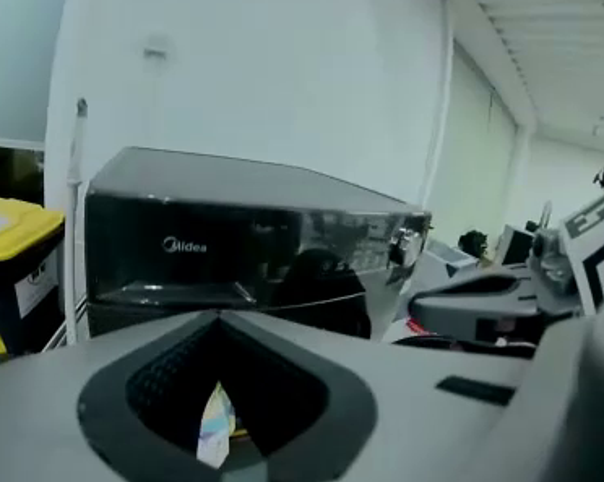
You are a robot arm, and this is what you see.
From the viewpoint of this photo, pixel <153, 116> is 68.1 centimetres away.
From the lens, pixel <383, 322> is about 54.0 centimetres away.
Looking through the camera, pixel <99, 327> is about 21.2 centimetres away.
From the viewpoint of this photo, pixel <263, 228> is 26.8 centimetres away.
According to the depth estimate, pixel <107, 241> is 18.4 centimetres from the camera.
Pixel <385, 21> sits 111.3 centimetres from the camera.
